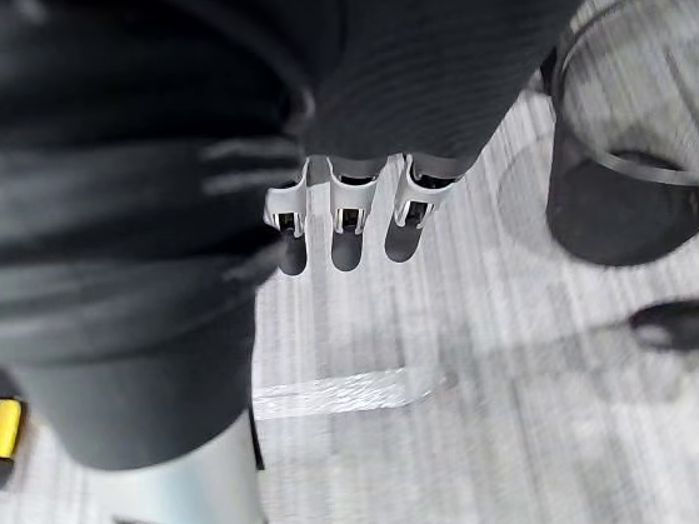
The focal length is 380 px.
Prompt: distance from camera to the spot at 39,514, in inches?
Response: It's 30 in away.

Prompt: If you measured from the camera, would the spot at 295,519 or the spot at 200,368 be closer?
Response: The spot at 200,368 sits closer.

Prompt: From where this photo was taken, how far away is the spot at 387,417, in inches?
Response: About 23 in from the camera.

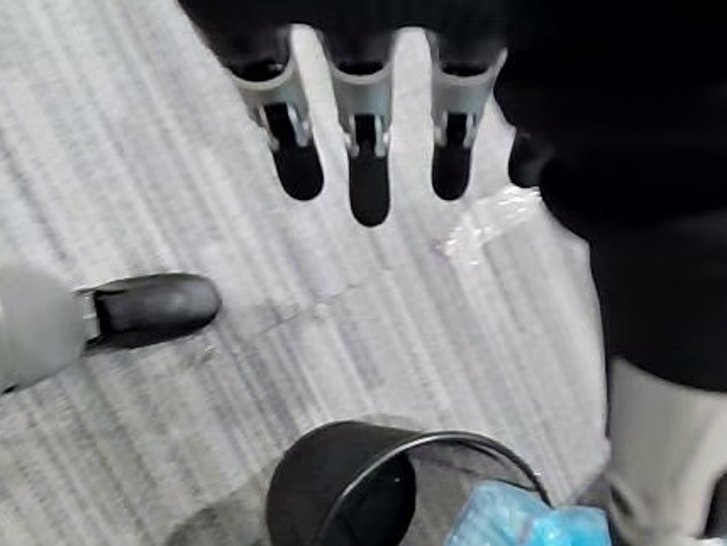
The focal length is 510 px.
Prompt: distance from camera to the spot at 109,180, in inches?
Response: It's 21 in away.

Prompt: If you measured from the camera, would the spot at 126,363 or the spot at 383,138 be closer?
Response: The spot at 383,138 sits closer.

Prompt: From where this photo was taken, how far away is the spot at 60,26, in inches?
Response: About 22 in from the camera.

